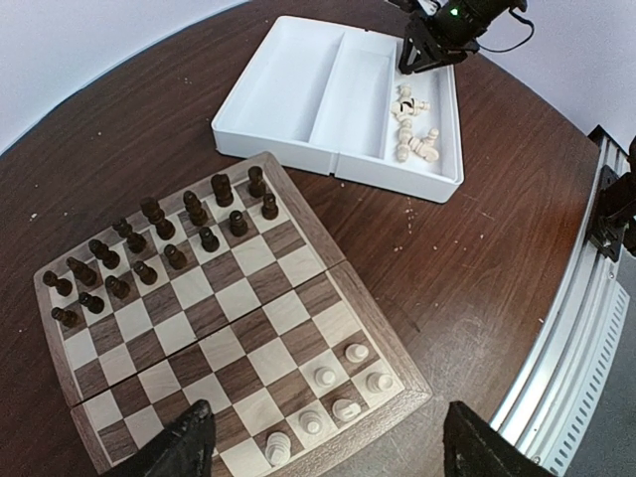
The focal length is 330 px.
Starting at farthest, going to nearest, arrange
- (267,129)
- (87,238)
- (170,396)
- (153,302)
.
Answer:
(267,129) → (87,238) → (153,302) → (170,396)

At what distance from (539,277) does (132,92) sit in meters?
0.593

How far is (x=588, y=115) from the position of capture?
0.494 meters

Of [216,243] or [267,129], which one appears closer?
[216,243]

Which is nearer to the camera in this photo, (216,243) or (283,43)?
(216,243)

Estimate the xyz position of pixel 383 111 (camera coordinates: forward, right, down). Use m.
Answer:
(0.411, 0.073, -0.179)

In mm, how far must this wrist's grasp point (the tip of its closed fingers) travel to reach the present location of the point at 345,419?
168

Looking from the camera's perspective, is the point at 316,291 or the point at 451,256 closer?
the point at 316,291

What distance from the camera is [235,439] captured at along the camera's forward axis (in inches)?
8.84

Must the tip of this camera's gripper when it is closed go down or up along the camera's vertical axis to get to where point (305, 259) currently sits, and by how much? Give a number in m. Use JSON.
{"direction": "up", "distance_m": 0.043}

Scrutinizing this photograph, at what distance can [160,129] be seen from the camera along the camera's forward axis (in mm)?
367

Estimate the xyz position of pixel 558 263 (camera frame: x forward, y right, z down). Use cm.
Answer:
(35.2, 29.1, 2.0)

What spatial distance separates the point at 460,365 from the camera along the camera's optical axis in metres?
0.292

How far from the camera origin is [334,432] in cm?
23.5

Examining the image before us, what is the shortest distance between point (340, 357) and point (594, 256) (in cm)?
38.4

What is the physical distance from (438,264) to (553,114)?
1.391 feet

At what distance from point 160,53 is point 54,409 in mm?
519

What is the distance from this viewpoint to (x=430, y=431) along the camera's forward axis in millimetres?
263

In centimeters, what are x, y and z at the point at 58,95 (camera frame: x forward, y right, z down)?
(37.7, -43.0, -24.3)

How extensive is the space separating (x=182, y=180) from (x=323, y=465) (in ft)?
1.024

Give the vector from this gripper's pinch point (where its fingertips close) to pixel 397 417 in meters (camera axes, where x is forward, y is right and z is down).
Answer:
(0.151, 0.056, 0.085)

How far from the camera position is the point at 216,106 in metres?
0.389

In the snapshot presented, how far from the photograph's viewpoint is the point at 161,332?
250mm

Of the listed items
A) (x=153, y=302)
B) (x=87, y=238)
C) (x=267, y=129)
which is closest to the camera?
(x=153, y=302)

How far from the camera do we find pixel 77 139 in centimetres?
35.1

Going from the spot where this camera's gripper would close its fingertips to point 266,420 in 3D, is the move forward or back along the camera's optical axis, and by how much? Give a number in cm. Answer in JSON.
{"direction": "forward", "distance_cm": 14.1}

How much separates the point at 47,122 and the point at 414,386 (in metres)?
0.594
